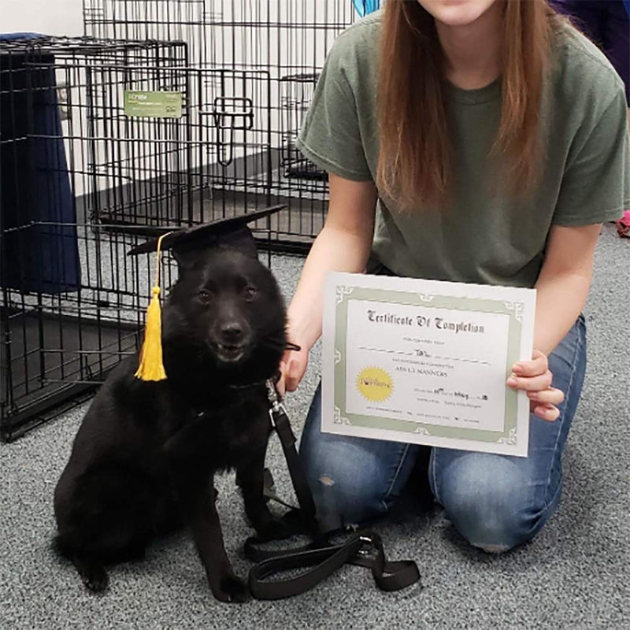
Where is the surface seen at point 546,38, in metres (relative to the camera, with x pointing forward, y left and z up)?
(1.28, -0.33, 0.40)

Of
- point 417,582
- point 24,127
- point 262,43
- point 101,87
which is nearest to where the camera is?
point 417,582

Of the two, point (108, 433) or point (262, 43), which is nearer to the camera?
point (108, 433)

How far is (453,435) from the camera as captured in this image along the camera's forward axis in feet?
4.66

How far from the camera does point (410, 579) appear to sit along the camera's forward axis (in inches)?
54.9

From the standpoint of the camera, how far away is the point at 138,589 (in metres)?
1.38

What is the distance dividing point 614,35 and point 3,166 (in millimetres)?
2251

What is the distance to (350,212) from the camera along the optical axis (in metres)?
1.55

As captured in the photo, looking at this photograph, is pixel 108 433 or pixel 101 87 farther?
pixel 101 87

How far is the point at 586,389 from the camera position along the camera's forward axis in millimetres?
2217

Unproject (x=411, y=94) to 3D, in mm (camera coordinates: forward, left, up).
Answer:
(1343, -145, 331)

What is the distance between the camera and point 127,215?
3.34 m

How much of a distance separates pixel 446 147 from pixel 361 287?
0.25 meters

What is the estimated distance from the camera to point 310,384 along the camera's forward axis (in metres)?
2.25

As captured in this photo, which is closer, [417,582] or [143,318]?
[417,582]

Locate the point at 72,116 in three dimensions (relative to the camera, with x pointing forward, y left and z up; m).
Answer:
(3.22, 0.88, 0.72)

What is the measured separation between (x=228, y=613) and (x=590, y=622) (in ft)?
1.76

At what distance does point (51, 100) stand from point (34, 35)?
1.11ft

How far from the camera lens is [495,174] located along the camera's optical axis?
141cm

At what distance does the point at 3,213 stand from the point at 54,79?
47cm

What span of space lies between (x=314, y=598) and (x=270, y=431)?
263mm

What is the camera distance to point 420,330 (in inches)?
54.3

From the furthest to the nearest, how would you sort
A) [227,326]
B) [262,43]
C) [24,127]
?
1. [262,43]
2. [24,127]
3. [227,326]
